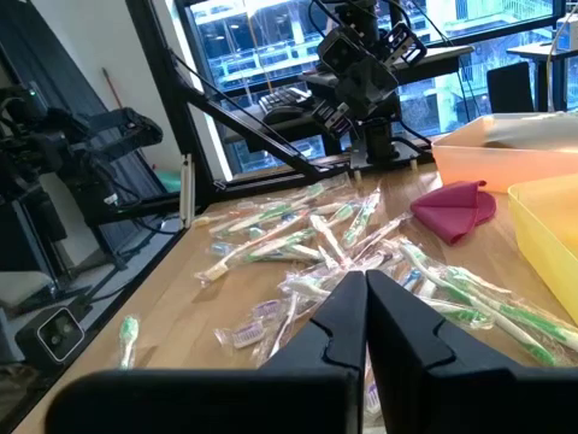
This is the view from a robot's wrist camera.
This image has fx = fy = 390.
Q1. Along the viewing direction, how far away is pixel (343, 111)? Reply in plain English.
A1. Depth: 56.7 cm.

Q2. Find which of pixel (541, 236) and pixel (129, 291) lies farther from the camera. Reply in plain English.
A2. Pixel (129, 291) sits farther back.

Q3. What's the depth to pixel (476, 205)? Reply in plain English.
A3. That's 47.8 cm.

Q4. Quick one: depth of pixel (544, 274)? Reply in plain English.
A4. Its depth is about 32.4 cm.

